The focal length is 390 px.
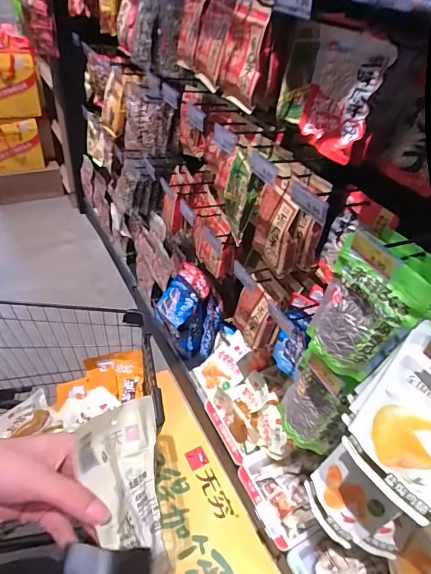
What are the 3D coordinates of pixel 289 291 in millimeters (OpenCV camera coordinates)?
(195, 12, 1020)

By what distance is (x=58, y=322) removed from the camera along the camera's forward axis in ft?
2.947

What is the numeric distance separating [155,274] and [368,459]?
122.9 cm

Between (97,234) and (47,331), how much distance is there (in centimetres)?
141.9

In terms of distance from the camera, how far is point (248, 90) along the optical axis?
3.194 ft

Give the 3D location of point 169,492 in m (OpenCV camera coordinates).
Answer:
(-0.150, 0.672, 1.260)

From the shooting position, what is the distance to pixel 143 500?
38.6 cm

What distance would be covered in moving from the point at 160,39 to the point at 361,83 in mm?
932

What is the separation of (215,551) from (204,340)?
26.41 inches

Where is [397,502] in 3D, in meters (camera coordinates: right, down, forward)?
(0.292, 0.346, 0.618)

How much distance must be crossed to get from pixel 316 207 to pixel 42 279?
1.768m

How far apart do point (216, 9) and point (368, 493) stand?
1267 mm

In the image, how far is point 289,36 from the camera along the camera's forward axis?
0.900 metres

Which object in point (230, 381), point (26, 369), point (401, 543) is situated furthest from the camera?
point (230, 381)

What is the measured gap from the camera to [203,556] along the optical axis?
3.751 ft

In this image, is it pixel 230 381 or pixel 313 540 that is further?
pixel 230 381

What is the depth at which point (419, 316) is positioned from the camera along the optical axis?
644 mm

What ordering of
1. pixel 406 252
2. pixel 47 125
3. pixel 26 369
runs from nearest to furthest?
pixel 406 252, pixel 26 369, pixel 47 125

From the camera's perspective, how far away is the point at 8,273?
6.190ft

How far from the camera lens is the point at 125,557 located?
0.282 meters

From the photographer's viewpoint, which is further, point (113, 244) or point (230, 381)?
point (113, 244)

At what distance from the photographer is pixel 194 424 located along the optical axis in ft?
4.873

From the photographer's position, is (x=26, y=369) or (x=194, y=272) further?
(x=194, y=272)
